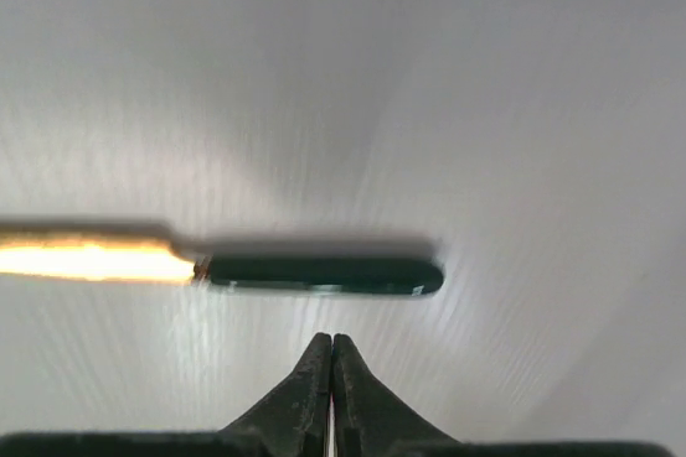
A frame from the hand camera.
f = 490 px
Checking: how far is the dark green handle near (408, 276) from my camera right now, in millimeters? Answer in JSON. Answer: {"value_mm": 177}
